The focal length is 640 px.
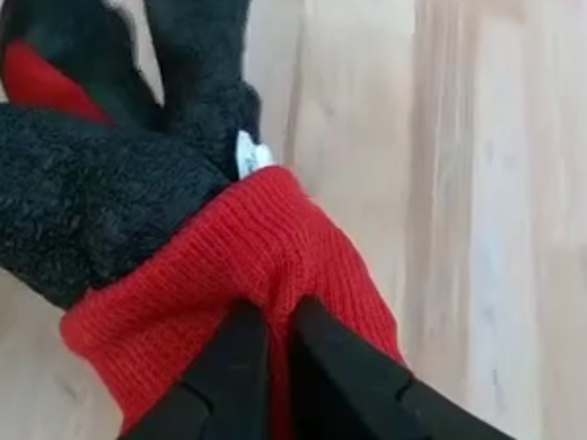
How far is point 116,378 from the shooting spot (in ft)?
0.34

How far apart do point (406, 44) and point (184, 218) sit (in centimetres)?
19.4

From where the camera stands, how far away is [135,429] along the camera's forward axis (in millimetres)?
62

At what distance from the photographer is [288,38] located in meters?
0.26

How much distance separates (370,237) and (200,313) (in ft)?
0.44

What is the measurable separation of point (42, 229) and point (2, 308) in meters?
0.11

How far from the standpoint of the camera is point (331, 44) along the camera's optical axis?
0.861ft

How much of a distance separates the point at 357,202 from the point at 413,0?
0.10m

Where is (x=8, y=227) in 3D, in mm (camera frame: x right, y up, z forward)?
(-48, -1, 101)

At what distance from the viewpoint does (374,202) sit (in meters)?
0.23

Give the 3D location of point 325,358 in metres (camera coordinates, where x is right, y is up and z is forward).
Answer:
(0.004, -0.018, 0.082)

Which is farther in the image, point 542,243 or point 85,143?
point 542,243

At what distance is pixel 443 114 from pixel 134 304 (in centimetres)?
18.8

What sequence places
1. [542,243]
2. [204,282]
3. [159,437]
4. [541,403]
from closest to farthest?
[159,437]
[204,282]
[541,403]
[542,243]

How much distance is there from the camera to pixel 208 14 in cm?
11.9

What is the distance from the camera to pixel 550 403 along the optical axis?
0.22 m

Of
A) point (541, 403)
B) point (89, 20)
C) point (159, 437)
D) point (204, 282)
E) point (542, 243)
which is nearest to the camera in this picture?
point (159, 437)

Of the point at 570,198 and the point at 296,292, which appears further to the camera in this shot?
the point at 570,198

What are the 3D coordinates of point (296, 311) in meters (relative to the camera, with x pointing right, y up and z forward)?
(0.000, -0.014, 0.100)

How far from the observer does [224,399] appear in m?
0.07

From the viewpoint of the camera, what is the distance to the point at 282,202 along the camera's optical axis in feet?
0.34

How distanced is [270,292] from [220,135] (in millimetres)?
30

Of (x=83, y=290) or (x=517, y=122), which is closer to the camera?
(x=83, y=290)
